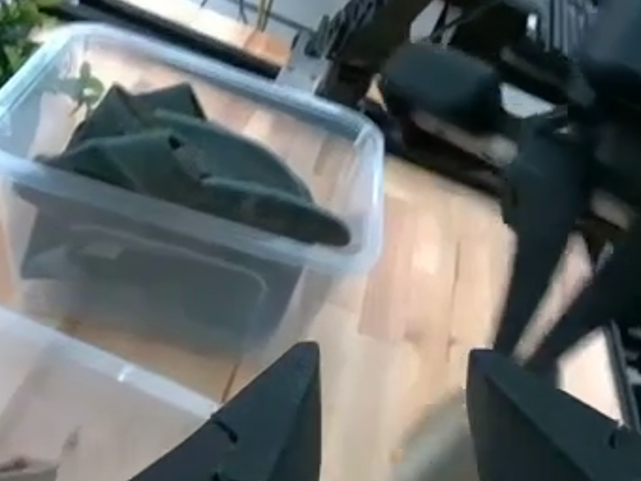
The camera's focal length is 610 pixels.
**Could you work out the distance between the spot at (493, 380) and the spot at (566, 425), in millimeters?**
16 millimeters

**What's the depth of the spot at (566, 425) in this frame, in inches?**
2.9 inches

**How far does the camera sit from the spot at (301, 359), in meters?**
0.097 meters

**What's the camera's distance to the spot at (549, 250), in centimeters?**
20.8 centimeters

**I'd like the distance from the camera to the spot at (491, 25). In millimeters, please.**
1046 millimeters

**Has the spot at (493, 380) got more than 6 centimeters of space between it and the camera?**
yes

